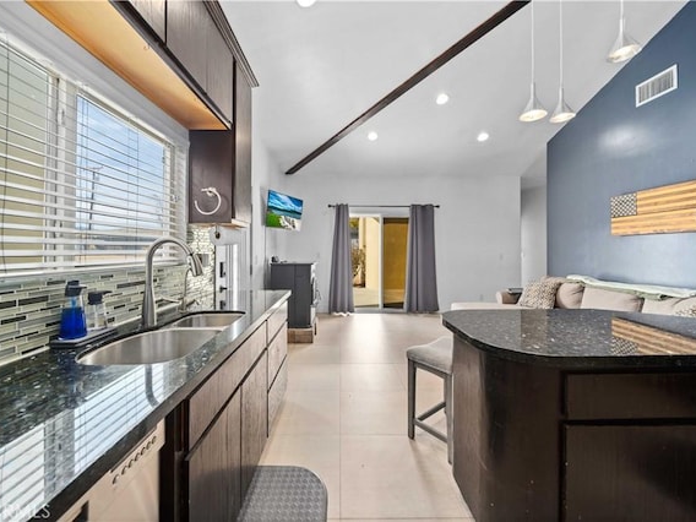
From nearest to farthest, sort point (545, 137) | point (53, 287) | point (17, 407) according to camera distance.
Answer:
point (17, 407)
point (53, 287)
point (545, 137)

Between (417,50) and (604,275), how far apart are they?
142 inches

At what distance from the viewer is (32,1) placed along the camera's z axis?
105cm

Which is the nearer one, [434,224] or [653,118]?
[653,118]

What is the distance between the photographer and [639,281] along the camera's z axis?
13.0ft

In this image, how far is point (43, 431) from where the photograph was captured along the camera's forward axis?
0.61 metres

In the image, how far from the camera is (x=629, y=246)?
412cm

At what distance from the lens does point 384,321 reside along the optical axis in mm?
5979

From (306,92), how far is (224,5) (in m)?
1.52

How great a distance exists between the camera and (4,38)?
3.37 feet

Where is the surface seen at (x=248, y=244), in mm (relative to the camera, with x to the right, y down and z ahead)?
(-1247, -205, 4246)

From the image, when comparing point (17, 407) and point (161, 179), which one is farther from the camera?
point (161, 179)

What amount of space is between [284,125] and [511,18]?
9.39ft

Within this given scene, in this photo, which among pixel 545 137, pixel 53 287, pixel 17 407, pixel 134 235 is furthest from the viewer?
pixel 545 137

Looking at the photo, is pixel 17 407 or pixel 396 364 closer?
pixel 17 407

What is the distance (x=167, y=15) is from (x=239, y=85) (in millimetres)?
1010

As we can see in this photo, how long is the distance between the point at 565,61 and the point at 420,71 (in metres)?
1.75

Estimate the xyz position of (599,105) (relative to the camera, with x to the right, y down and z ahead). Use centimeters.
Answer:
(331, -204, 462)

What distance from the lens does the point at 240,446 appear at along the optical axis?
1437mm

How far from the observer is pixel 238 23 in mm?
2732

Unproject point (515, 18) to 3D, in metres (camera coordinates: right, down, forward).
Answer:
(1.67, -2.42, 3.48)

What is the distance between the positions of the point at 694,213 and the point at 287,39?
4.04 metres

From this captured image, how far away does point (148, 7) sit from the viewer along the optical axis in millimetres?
1200
